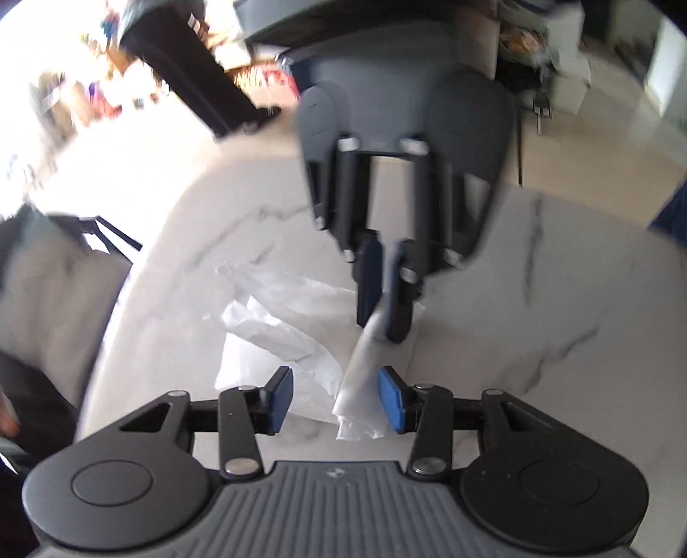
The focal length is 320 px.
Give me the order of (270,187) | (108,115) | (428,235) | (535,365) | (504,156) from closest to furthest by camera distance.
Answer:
(504,156) → (428,235) → (535,365) → (270,187) → (108,115)

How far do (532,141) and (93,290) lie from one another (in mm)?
2106

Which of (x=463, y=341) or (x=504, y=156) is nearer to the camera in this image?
(x=504, y=156)

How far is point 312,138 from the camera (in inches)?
5.02

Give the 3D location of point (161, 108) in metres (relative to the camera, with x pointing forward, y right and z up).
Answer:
(2.222, -1.592, 1.725)

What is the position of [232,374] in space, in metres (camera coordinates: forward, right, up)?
(0.207, -0.071, -0.053)

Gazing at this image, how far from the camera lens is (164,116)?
2098mm

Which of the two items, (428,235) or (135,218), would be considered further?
(135,218)

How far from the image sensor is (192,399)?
21.9 centimetres

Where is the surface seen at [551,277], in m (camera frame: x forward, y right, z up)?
(0.199, 0.162, 0.015)

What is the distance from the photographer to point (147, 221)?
1.52m

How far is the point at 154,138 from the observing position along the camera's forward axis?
77.30 inches

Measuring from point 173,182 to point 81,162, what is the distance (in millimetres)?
1996

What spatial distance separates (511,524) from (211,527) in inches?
2.01

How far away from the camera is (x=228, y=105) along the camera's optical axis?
1413 mm

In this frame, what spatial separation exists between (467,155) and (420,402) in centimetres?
8.4

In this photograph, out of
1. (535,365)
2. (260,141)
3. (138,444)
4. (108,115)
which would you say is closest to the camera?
(138,444)

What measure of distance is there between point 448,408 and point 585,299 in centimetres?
18.6

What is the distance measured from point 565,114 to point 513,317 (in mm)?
2323

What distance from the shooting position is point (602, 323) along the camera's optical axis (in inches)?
6.89

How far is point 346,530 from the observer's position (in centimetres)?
4.2

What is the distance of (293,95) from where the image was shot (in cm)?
171.1

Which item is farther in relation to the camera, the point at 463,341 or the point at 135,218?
the point at 135,218
